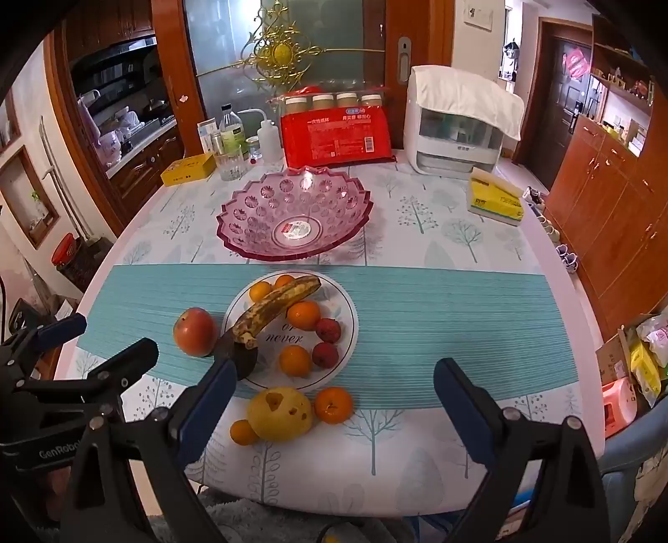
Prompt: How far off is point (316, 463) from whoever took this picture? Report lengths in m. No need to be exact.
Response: Roughly 0.25 meters

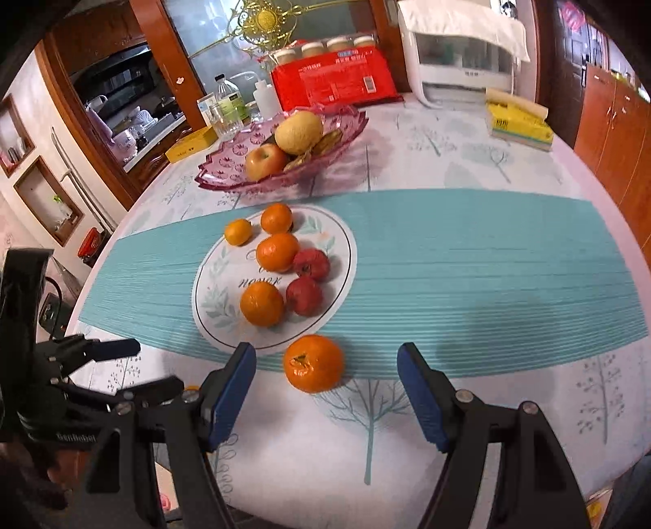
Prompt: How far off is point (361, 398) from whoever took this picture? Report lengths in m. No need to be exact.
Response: Roughly 0.17 meters

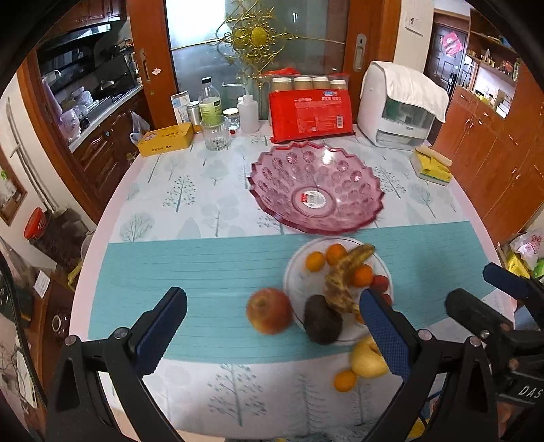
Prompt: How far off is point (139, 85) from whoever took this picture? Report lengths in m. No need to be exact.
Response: Roughly 1.40 meters

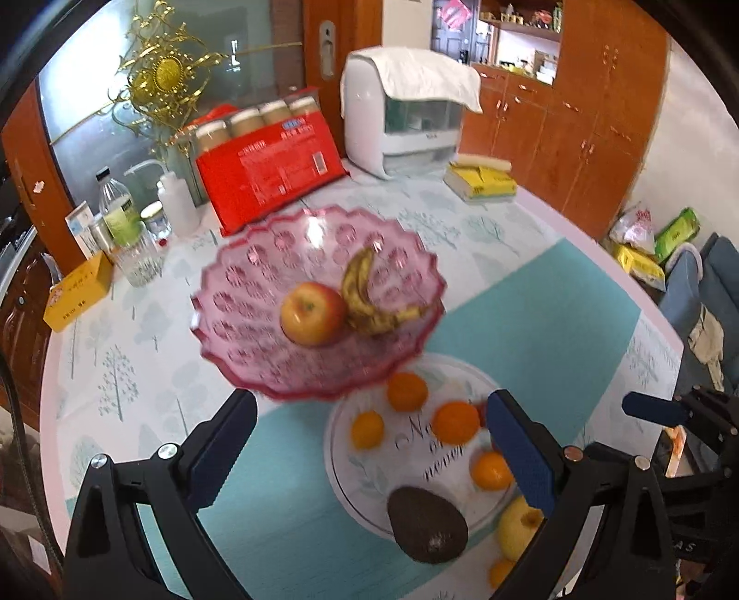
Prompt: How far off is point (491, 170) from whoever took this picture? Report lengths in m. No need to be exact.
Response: Roughly 0.51 meters

